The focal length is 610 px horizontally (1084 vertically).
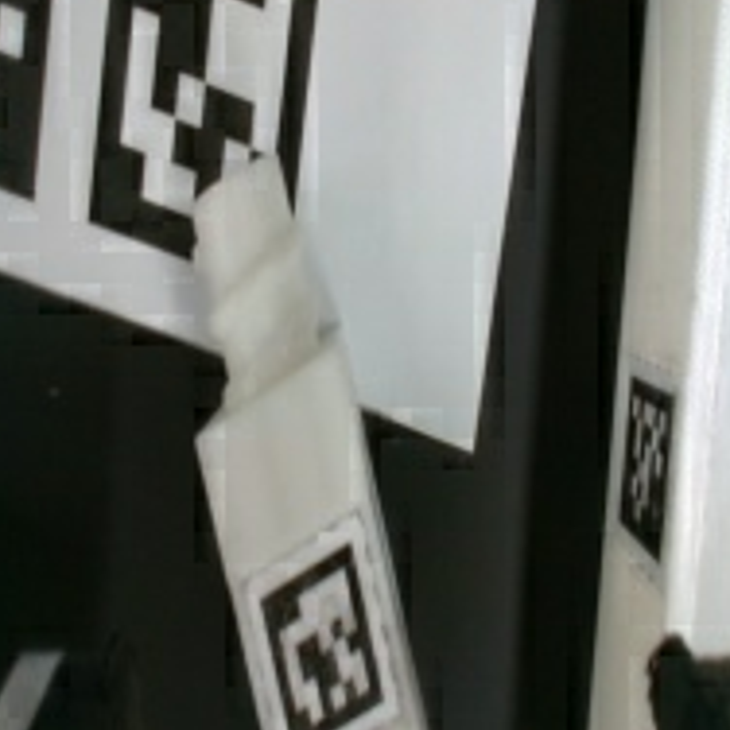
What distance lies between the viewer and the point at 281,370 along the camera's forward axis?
12.2 centimetres

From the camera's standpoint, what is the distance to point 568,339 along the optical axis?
0.151 m

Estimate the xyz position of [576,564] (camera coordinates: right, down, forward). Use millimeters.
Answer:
(53, 28, 154)

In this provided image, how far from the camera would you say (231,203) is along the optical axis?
4.83 inches

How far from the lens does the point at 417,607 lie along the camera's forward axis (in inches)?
6.06

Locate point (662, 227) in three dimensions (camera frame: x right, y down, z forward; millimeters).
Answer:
(65, -17, 135)

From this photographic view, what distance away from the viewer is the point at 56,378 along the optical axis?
148mm

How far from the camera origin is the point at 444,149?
5.78 inches

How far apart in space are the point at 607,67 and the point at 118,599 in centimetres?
13.9

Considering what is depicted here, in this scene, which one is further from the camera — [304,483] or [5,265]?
[5,265]

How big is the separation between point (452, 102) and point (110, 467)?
3.80 inches

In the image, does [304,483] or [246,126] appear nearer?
[304,483]

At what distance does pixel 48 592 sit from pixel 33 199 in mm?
54

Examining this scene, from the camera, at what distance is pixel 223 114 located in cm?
14.5

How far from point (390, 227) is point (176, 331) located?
54 mm

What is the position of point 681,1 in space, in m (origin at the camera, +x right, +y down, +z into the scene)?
(0.068, -0.044, 0.133)

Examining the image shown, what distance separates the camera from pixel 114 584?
0.152 m

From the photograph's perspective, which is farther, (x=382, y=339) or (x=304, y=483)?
(x=382, y=339)

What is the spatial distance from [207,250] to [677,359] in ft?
0.316

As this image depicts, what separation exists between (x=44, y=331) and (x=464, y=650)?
0.112m

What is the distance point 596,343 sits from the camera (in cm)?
15.1
